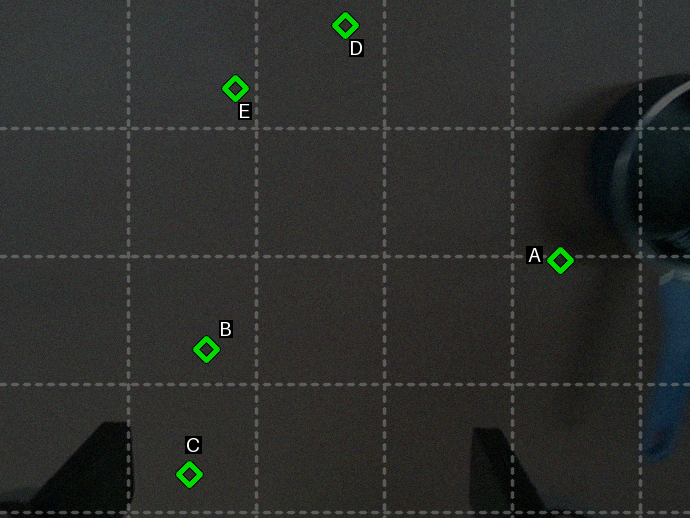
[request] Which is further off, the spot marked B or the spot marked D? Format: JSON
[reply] {"result": "spot marked B"}
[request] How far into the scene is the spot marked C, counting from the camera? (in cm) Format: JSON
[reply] {"result_cm": 64.8}
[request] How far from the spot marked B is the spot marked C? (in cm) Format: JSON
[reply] {"result_cm": 15.6}
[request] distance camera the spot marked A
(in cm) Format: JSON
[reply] {"result_cm": 56.9}
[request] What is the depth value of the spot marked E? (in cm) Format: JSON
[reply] {"result_cm": 52.4}
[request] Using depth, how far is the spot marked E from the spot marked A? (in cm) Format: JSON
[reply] {"result_cm": 35.4}
